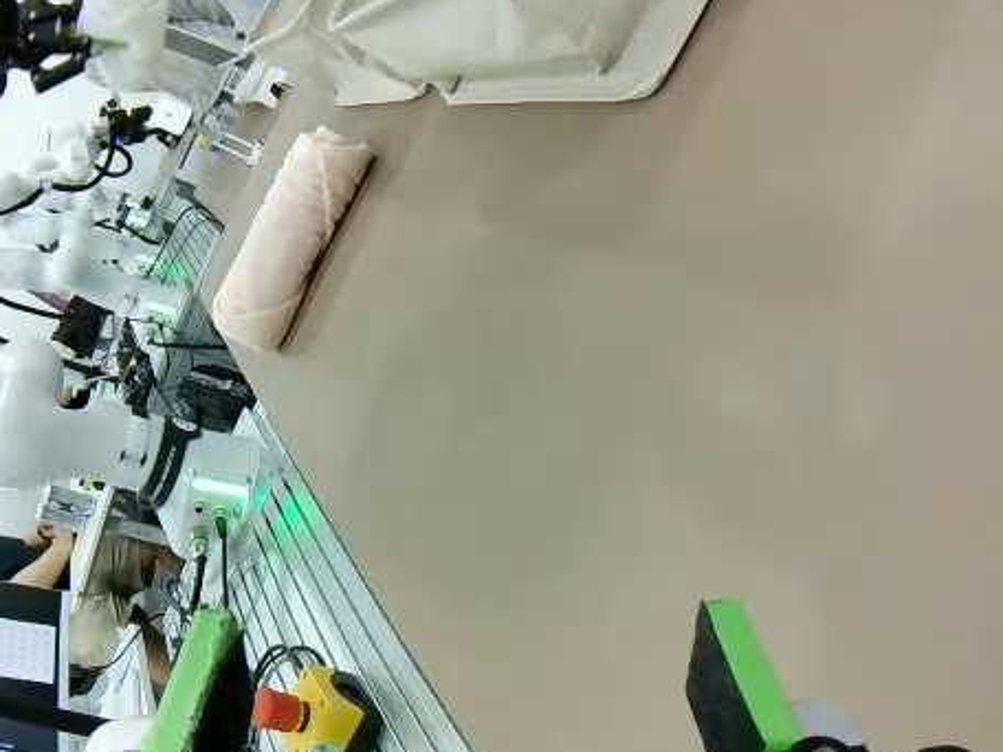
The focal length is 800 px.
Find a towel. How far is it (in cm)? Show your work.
Location: (322, 174)
Edges: (237, 344), (338, 137)
Apparent span = √((338 - 237)² + (344 - 137)²) = 230 px
Actual span ≈ 21.6 cm
Distance = focal length × actual span / apparent span = 800 × 21.6 / 230 = 75.1 cm
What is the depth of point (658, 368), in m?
0.337
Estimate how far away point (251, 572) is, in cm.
101.0
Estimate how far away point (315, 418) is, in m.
0.622
